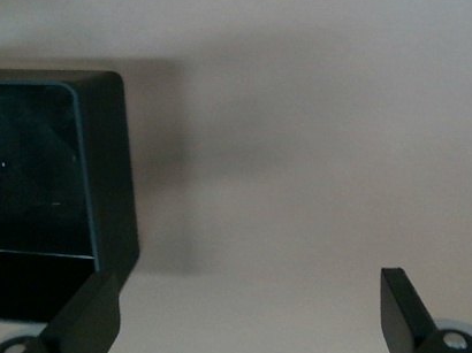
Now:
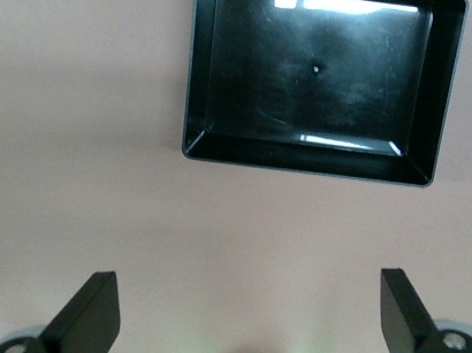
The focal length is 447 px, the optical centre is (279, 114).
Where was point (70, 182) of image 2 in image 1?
[289, 326]
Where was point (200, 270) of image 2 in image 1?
out of view
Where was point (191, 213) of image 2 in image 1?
hidden
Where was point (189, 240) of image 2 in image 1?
out of view
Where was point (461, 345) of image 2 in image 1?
on the gripper
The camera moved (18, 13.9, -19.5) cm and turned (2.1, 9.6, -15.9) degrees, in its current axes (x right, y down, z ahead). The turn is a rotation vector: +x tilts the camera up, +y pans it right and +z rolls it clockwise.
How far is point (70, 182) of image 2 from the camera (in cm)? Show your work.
Same point in image 1: (289, 326)
Lens distortion: small
Corrected for the turn = (289, 326) rotated by (-2.1, -9.6, 15.9) degrees = (150, 335)
Shift in y = 335 - 182 = 153 px
Pixels from centre = 335 - 114 = 221 px
Depth = (focal length * move down - pixels from centre * move ahead) / shift = (447 * 13.9 - 221 * (-19.5)) / 153 = (6213.3 - (-4309.5)) / 153 = 10522.8 / 153 = 68.8 cm
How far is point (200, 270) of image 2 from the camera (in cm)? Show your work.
Same point in image 1: out of view, so can't triangulate
Estimated depth ≈ 70.5 cm
